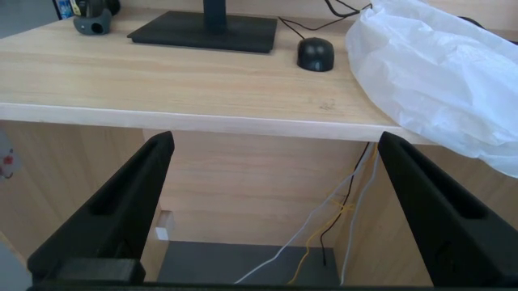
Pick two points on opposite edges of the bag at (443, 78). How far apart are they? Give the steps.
True size ≈ 10.6 cm
Edges: (418, 134), (470, 23)
Size in the image = √((470 - 418)² + (134 - 23)²) = 123 px
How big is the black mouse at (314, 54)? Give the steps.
True size ≈ 5.0 cm
Edges: (298, 54), (333, 54)
Size in the image = 333 - 298 = 35 px
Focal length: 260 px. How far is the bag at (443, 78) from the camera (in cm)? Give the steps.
Distance = focal length × true size / size in the image = 260 × 10.6 / 123 = 22.4 cm
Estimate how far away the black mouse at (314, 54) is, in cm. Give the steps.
Distance = focal length × true size / size in the image = 260 × 5.0 / 35 = 37.1 cm
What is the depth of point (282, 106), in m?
0.28
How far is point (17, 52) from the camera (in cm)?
37.2
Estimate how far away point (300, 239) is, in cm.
108.7
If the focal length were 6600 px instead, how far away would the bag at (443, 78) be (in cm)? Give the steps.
Distance = focal length × true size / size in the image = 6600 × 10.6 / 123 = 568.8 cm
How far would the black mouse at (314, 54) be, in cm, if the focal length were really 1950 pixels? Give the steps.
Distance = focal length × true size / size in the image = 1950 × 5.0 / 35 = 278.6 cm
